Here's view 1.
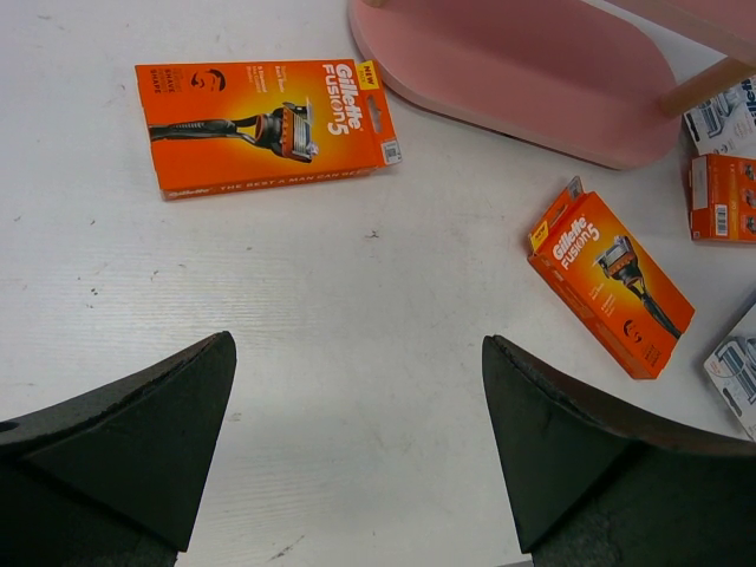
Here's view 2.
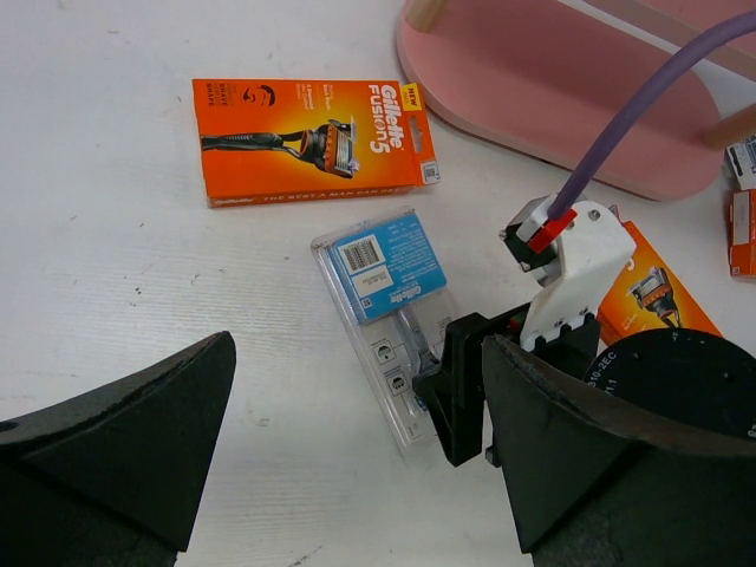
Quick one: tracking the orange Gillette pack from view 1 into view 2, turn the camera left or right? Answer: left
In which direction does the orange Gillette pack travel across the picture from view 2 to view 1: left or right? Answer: right
